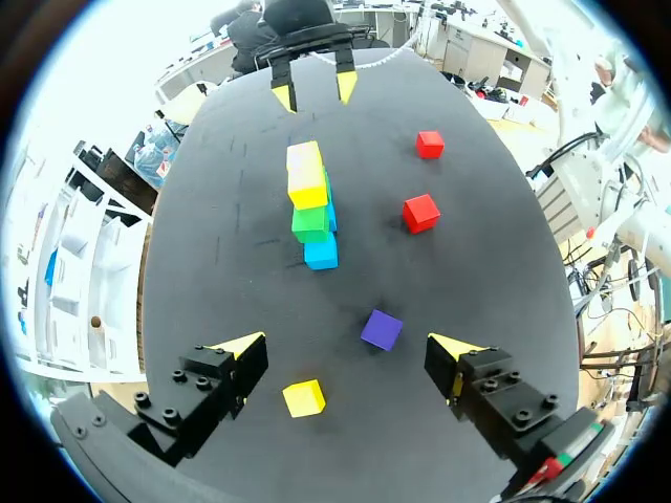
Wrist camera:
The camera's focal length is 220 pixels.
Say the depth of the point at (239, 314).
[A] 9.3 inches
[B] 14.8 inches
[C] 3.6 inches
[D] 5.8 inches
A

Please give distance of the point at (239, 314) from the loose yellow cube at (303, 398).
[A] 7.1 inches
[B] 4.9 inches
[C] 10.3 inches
B

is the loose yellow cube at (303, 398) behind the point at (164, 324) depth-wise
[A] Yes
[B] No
B

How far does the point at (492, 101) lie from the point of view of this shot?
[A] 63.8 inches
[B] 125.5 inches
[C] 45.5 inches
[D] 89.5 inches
C

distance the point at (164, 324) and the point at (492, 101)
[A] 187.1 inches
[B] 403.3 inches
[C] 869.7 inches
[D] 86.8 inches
D

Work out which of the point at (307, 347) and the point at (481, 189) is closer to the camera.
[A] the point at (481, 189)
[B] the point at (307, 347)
B

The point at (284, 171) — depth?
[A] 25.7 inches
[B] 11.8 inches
B

